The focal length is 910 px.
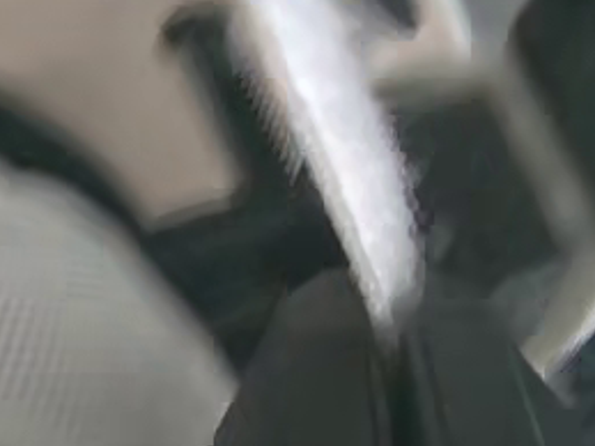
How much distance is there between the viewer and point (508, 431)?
6.5 cm

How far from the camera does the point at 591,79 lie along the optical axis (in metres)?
0.108

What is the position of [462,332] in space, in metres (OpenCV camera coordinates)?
(0.014, 0.009, 0.076)

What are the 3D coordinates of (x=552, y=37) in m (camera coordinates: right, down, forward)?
(0.032, -0.023, 0.112)

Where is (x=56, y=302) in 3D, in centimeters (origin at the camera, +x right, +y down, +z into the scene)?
(-2.5, 0.8, 9.4)

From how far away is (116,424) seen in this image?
87mm

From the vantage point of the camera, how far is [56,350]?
90 mm

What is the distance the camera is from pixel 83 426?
8.5 centimetres

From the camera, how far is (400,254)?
87 mm

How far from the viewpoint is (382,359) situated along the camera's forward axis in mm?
75

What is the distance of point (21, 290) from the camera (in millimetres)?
93

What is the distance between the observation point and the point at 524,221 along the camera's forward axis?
5.00 inches
